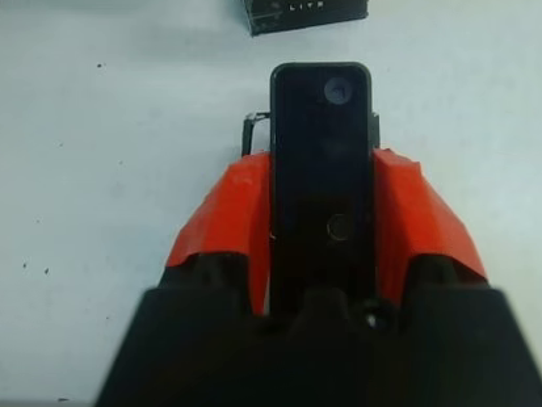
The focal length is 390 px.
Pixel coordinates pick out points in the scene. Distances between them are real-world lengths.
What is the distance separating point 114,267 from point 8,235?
0.154ft

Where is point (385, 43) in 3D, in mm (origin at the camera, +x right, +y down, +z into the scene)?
(52, -73, 174)

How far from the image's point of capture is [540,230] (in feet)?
0.457

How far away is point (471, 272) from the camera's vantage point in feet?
0.232

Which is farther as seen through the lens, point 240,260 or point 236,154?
point 236,154

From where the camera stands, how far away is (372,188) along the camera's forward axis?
0.109 metres

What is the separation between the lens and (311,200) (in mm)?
111

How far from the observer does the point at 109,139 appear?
0.177 m

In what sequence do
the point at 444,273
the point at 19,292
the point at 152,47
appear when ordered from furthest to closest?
the point at 152,47 → the point at 19,292 → the point at 444,273

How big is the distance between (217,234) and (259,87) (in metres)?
0.110

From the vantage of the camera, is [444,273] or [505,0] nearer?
[444,273]

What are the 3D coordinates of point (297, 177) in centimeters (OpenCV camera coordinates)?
(0.8, -0.7, 11.2)

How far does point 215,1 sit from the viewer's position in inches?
7.65

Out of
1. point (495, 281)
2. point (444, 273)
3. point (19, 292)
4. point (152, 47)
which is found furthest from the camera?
point (152, 47)

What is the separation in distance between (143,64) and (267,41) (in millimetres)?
58

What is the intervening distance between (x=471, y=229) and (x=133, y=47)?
171 millimetres

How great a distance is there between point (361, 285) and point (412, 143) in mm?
76

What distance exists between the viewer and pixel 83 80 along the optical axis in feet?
0.619

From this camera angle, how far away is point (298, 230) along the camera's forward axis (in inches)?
4.41

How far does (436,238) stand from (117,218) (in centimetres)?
13.0

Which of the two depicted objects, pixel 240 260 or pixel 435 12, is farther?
pixel 435 12

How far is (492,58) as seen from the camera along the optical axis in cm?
16.5

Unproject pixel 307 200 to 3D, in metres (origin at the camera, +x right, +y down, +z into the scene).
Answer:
(0.011, -0.001, 0.111)
